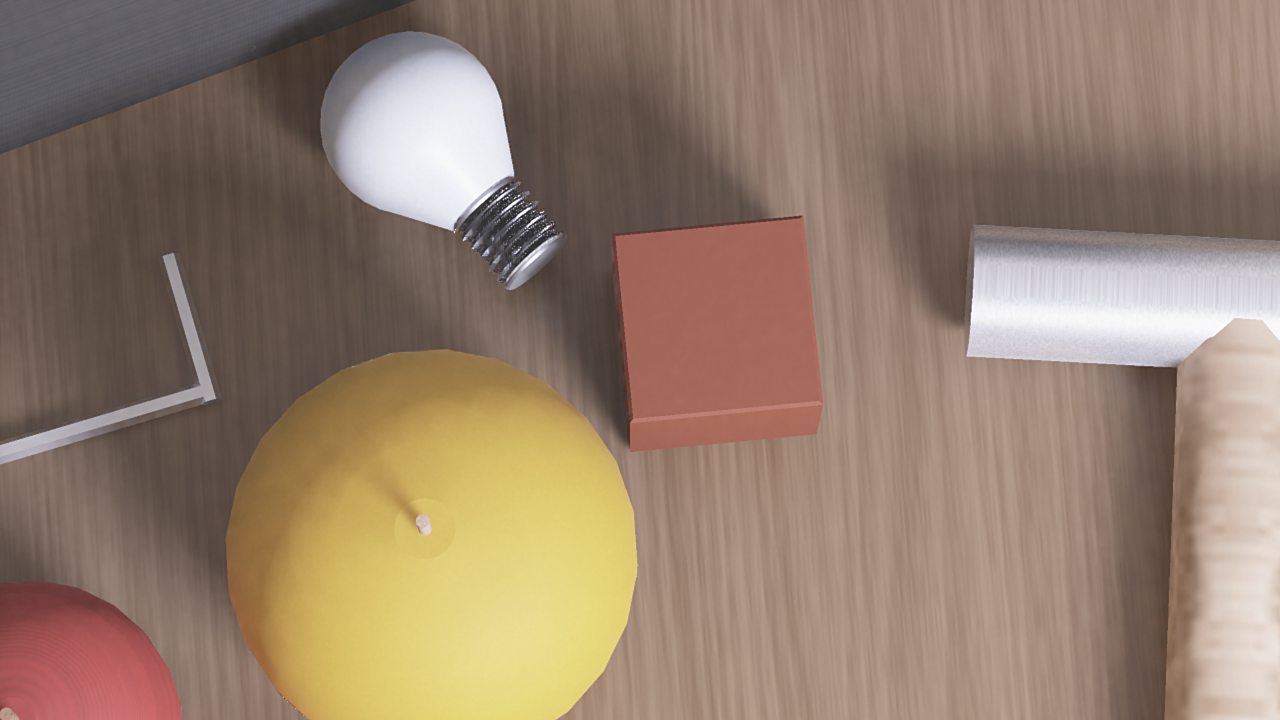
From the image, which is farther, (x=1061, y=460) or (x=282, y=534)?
(x=1061, y=460)

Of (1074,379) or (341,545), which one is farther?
(1074,379)

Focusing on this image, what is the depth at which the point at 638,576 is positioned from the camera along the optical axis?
3.440ft

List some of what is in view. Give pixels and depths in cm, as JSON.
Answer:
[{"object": "cube", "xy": [716, 333], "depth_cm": 101.8}]

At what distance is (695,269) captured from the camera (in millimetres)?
1021

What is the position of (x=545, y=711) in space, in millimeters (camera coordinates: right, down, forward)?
(-18, 68, 997)

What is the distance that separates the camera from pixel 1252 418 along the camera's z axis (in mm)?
1028

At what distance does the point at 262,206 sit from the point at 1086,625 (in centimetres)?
18.9

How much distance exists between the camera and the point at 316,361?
41.57 inches

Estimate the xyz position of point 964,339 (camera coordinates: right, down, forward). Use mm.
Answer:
(66, -4, 1054)

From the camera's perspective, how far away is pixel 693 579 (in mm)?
1048

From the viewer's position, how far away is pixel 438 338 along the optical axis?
105.7 centimetres

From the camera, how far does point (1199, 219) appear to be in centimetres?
106.1

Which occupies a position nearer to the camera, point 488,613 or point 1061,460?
point 488,613

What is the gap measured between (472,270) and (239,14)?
7.5 centimetres

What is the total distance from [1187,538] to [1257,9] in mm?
116

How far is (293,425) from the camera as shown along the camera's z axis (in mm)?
996

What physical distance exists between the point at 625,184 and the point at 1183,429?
0.411ft
